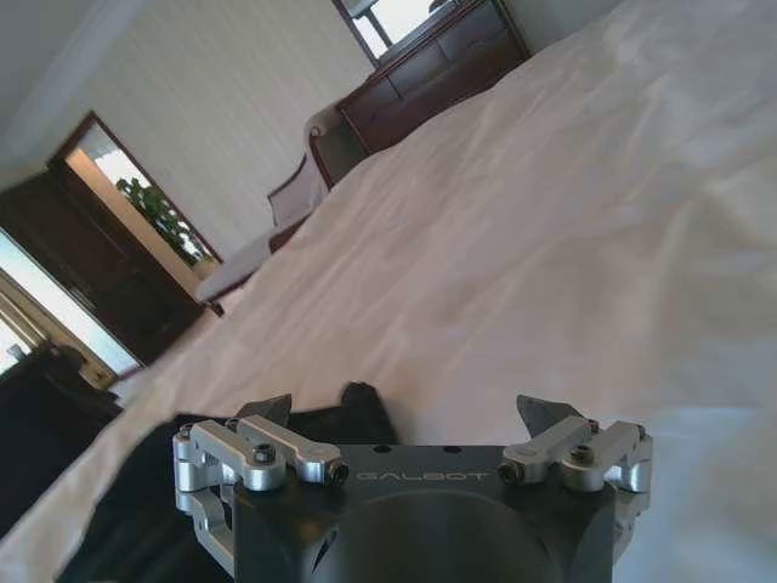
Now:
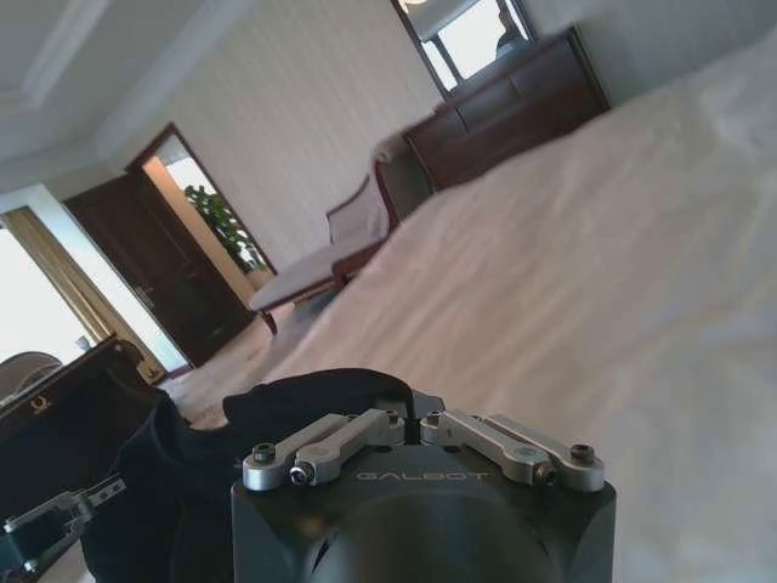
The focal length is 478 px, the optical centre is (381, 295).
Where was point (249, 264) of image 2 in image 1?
[194, 256]
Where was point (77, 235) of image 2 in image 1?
out of view
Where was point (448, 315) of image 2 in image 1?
[363, 259]
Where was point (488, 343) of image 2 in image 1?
[395, 276]
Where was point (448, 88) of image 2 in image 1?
[378, 56]
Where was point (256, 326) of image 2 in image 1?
[207, 318]
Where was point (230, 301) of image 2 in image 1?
[176, 296]
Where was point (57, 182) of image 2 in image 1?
out of view
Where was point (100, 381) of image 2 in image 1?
[38, 389]
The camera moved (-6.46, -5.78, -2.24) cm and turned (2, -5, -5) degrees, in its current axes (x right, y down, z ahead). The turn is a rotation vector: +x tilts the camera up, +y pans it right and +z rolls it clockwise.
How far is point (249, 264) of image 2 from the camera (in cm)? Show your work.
Same point in image 1: (194, 256)
Lens distortion: small
Without the rotation = (194, 256) rotated by (-2, 5, 5) degrees = (244, 260)
Shift in x = 244 - 249 = -5 px, too small to triangulate
Depth: about 595.4 cm
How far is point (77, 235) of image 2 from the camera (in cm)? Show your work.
Same point in image 1: out of view, so can't triangulate
Depth: about 439.3 cm
